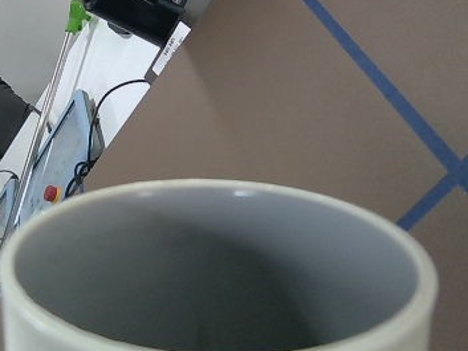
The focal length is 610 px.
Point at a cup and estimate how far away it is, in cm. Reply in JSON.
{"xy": [183, 297], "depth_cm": 15.8}
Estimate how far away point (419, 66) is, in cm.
41.9
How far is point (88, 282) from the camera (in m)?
0.149
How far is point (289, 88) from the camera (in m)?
0.532
